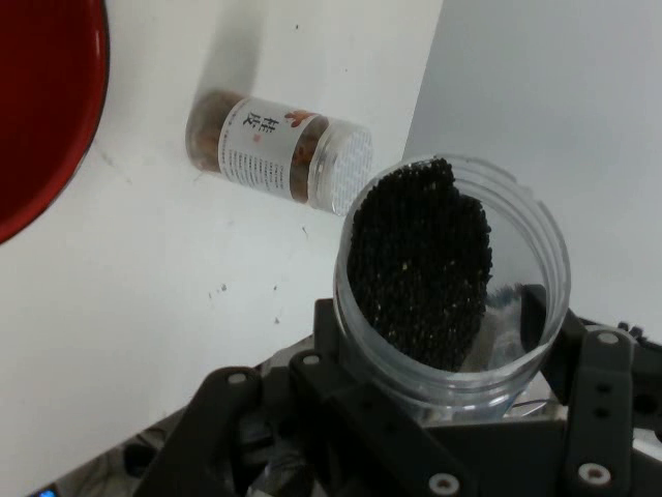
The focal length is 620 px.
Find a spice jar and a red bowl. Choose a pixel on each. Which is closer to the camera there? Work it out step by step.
Spice jar: pixel (288, 152), depth ≈ 40.9 cm
Red bowl: pixel (54, 40), depth ≈ 27.6 cm
Compare the depths: 27.6 < 40.9
Closer: red bowl
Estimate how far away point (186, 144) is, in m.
0.444
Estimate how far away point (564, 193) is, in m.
1.070
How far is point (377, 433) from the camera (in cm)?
10.5
